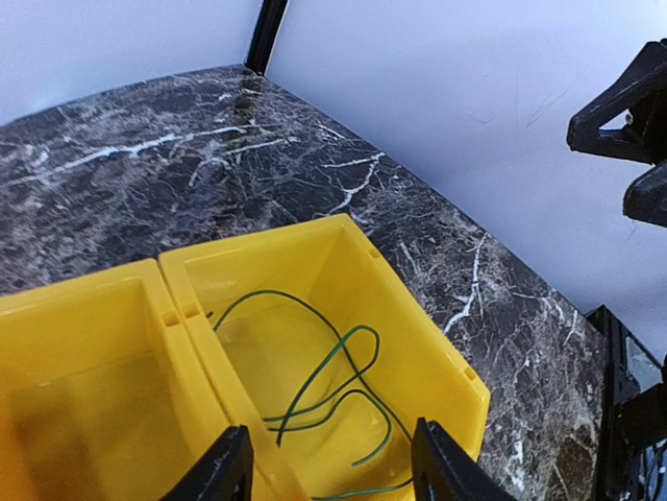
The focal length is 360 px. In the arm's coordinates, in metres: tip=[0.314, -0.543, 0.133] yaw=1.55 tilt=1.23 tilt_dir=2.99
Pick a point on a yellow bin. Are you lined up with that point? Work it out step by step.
Yellow bin: at (314, 273)
Spot straight below the gripper: (300, 463)
Error right in the image ~ 0.015 m
Error up in the image ~ 0.132 m
Image right, in the arm's axes = (cos(yaw), sin(yaw)) = (cos(1.55), sin(1.55)) = (0.021, 1.000)
Image up, in the arm's axes = (-sin(yaw), cos(yaw)) = (-1.000, 0.021)
Move = error right * image right + error up * image up = 0.015 * (0.021, 1.000) + 0.132 * (-1.000, 0.021) = (-0.132, 0.018) m
Goal = tip + move = (0.314, -0.543) + (-0.132, 0.018) = (0.182, -0.525) m
Distance to move = sqrt((-0.132)**2 + 0.018**2) = 0.133 m
Lined up (within 0.02 m)? 0.133 >= 0.02, so no
